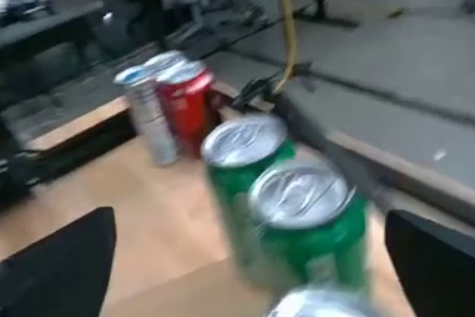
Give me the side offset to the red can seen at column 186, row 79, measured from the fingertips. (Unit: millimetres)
Left by 57 mm
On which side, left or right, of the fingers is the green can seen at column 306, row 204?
Right
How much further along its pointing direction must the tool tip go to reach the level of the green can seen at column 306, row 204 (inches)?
3.4 in
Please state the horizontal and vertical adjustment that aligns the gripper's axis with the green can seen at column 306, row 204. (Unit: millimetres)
Right by 31 mm and down by 39 mm
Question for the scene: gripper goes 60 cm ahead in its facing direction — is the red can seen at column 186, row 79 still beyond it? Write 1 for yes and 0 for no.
0
